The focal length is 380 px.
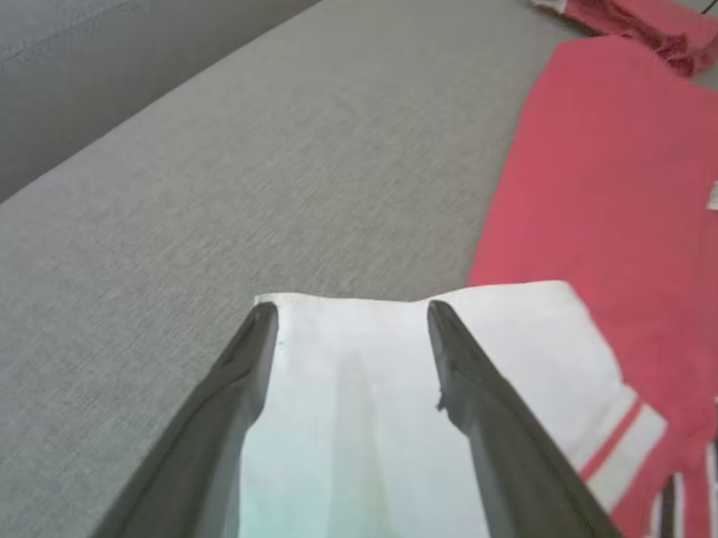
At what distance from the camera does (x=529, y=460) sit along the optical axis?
61 mm

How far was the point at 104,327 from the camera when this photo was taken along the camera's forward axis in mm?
141

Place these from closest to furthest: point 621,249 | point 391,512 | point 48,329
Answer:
point 391,512 < point 48,329 < point 621,249

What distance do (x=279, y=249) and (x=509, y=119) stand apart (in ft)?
0.546

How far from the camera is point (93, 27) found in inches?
11.53

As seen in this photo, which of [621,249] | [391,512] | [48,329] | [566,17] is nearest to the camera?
[391,512]

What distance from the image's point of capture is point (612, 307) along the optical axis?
162 millimetres

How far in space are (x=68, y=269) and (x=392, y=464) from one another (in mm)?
152

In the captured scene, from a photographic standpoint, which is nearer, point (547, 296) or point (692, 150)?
point (547, 296)

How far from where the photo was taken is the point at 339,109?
0.724 feet

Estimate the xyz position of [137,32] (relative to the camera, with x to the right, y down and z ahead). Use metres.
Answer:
(-0.190, -0.203, 0.316)

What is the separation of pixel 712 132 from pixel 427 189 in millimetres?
183

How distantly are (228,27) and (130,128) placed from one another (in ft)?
0.780

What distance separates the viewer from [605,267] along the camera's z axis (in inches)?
6.83

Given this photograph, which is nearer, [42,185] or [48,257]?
[48,257]

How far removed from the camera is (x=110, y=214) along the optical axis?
0.171 meters

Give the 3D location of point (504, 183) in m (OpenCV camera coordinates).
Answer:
(0.074, -0.044, 0.196)

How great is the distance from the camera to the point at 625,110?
0.227m

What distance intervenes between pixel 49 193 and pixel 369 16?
246mm

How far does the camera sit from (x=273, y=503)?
0.383ft

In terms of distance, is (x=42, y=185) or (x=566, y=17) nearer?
(x=42, y=185)

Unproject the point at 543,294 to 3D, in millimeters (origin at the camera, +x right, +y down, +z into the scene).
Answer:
(77, 10, 158)
